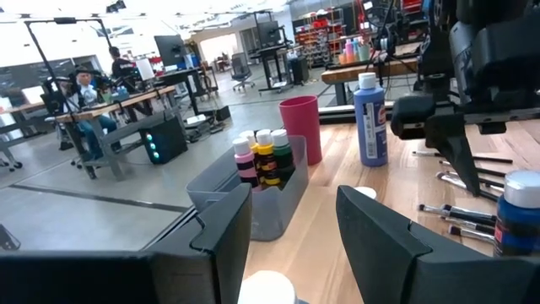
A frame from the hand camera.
Rebuilding this photo as paper cutout layers, should the white cap @ (521,181) be placed in front of the red cup?
yes

If the red cup slid into the white cap @ (521,181), which way would the white cap @ (521,181) get knocked from the camera's view, left or right?
right

If the image were rotated 90 degrees clockwise, would the white cap @ (521,181) be below or above the red cup?
below

Would a depth camera at this viewpoint give the white cap @ (521,181) a greater depth reading than the red cup?
no

